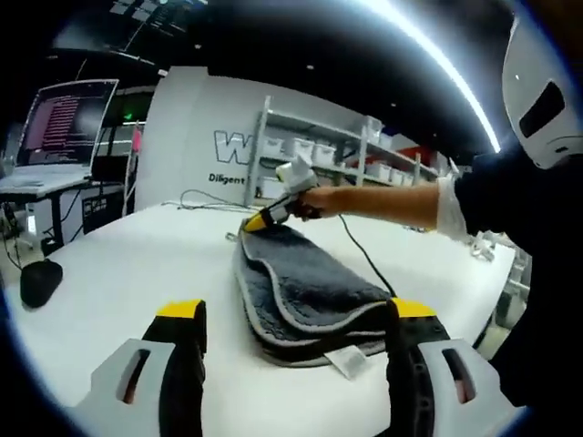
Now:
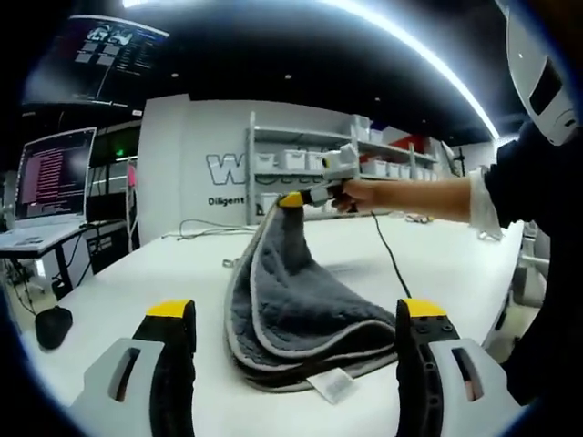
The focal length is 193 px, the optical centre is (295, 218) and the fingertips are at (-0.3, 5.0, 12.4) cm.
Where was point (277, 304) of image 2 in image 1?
[298, 278]
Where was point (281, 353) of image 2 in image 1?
[303, 328]
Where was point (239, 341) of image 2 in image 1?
[258, 315]
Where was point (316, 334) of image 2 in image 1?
[333, 311]
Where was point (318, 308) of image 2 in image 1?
[335, 285]
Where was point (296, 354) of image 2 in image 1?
[318, 326]
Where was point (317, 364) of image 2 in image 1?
[335, 340]
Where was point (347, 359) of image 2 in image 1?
[363, 336]
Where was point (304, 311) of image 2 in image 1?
[324, 287]
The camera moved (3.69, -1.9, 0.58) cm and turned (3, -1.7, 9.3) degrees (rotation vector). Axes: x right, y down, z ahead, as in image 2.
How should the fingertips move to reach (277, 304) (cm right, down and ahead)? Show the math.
In image 1: (298, 278)
Lens distortion: small
Corrected for the turn = (298, 278) rotated by (-3, 1.7, -9.3) degrees = (314, 288)
Parallax in x = 314 - 277 = 37 px
Pixels from centre = 314 - 295 = 19 px
Depth = (focal length * move right - pixels from centre * move ahead) / parallax = (193 * 3.69 - 19 * 0.58) / 37 = (712.17 - 11.02) / 37 = 701.15 / 37 = 18.9 cm
Right of the camera: about -1.9 cm
Down from the camera: about 9.1 cm
Offset = (right, down, depth) - fingertips = (-1.9, 9.1, 18.9) - (-0.3, 5.0, 12.4) = (-1.6, 4.1, 6.5) cm
Would closing now pinch that exact spot? no
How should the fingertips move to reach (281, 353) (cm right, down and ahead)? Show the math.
In image 1: (303, 328)
Lens distortion: too large to triangulate
Depth: about 13.5 cm
Right of the camera: about -1.2 cm
Down from the camera: about 11.6 cm
Offset = (right, down, depth) - fingertips = (-1.2, 11.6, 13.5) - (-0.3, 5.0, 12.4) = (-0.9, 6.6, 1.1) cm
Would closing now pinch that exact spot? no
